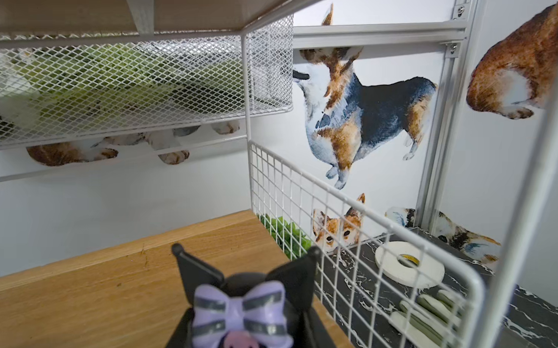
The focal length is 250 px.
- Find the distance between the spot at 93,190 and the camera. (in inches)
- 14.5 in
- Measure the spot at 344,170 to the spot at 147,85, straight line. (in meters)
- 0.428 m
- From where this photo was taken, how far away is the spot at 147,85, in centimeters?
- 25.3 cm
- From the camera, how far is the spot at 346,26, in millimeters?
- 436 mm
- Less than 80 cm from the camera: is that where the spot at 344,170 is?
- yes
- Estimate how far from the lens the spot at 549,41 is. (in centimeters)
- 46.8 cm
